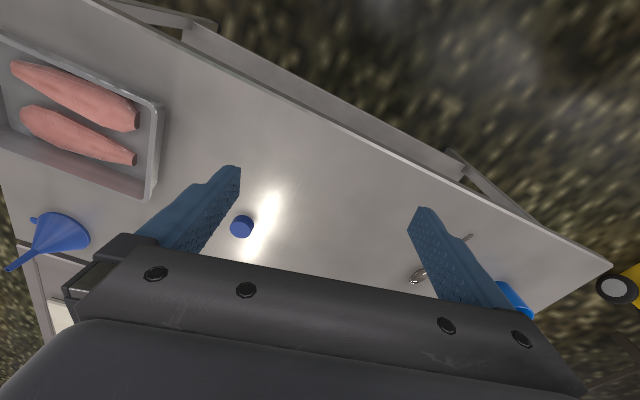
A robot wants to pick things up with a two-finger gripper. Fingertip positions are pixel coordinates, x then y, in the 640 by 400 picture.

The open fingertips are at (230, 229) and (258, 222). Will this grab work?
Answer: Yes

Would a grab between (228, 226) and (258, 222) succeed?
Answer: Yes

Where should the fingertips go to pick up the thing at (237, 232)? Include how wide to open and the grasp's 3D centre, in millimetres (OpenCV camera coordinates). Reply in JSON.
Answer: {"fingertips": [[228, 217], [256, 230]], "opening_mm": 67, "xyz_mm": [-174, 55, 546]}

